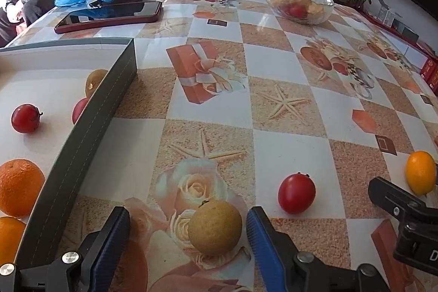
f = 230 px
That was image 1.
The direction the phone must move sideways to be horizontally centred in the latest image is right.
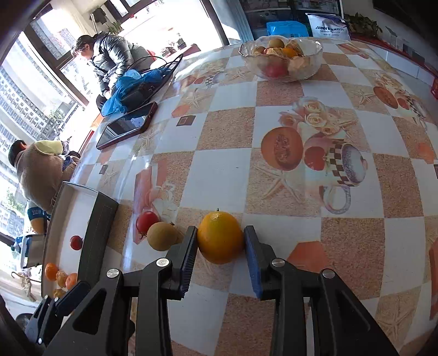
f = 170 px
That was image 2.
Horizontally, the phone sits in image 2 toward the left.
